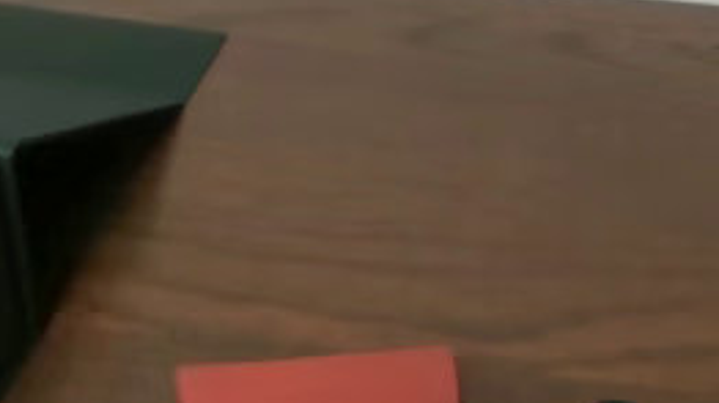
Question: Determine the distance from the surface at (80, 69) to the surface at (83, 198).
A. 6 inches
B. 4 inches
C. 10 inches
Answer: B

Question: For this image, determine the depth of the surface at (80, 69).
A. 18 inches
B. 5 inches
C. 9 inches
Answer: A

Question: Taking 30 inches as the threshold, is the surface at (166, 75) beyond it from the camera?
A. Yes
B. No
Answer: B

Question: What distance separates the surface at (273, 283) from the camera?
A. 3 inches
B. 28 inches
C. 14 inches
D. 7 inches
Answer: C

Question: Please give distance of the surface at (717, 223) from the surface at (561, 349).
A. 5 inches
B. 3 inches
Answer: A

